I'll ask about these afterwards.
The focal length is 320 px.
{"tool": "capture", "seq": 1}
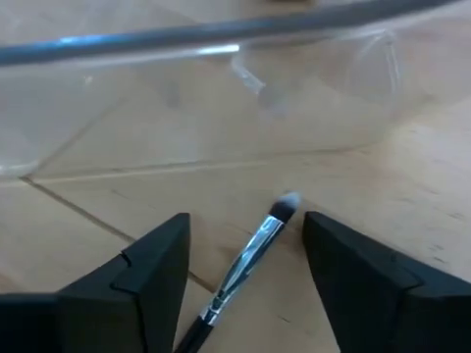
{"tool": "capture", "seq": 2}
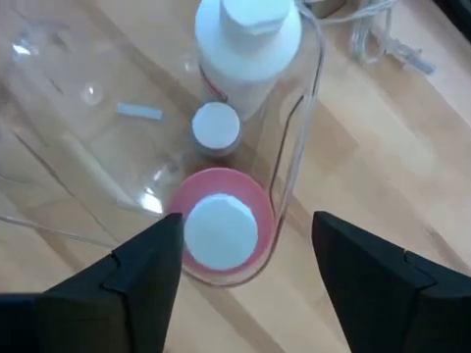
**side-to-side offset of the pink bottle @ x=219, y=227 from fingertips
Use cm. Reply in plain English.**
I'd say 1.2 centimeters left.

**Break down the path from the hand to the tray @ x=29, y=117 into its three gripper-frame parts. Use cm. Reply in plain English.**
I'd say 18.2 centimeters left, 0.5 centimeters up and 18.2 centimeters forward.

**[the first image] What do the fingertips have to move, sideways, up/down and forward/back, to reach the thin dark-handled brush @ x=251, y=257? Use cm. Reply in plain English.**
About 0.1 centimeters left, 1.1 centimeters down and 0.2 centimeters back.

